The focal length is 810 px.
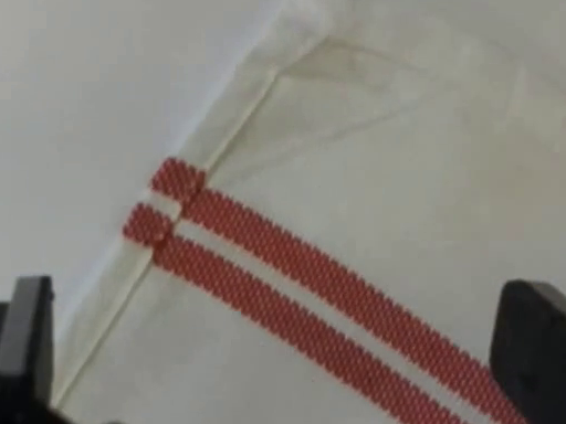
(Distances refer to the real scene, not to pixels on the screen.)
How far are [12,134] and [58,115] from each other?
1.3 centimetres

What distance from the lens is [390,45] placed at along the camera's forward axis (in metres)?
0.22

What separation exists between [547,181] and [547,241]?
16mm

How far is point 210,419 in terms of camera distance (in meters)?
0.22

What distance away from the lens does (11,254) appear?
20.9 centimetres

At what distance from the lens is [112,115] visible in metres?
0.21

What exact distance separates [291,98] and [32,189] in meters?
0.07

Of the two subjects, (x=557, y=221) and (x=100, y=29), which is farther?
(x=557, y=221)

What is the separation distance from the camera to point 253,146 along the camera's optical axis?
218 millimetres

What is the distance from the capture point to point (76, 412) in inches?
8.39

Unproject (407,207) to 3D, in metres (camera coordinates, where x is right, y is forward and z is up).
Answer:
(0.032, 0.226, 0.001)

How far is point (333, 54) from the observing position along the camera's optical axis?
220mm

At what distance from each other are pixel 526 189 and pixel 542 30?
1.64 inches

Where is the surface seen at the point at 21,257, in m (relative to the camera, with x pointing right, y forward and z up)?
(-0.070, 0.209, -0.012)

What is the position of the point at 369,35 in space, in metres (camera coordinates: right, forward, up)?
(0.022, 0.222, 0.046)

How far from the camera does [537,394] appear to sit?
6.21 inches

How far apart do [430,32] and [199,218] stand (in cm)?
7.7

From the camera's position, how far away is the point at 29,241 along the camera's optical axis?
0.21 meters

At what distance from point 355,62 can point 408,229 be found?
0.05 meters
